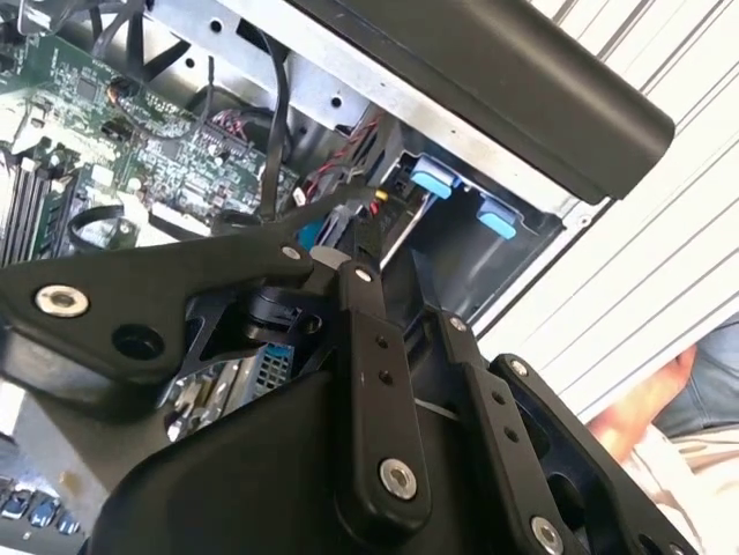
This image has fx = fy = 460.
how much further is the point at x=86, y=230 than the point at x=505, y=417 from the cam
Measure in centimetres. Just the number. 25.8
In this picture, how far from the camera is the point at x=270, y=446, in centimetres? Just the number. 6.8
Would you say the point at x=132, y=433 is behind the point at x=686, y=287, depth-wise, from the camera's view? No
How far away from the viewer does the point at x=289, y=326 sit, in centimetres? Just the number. 10.6
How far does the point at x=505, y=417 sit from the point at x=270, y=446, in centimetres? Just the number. 4.5
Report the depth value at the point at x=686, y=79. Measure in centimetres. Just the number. 29.9
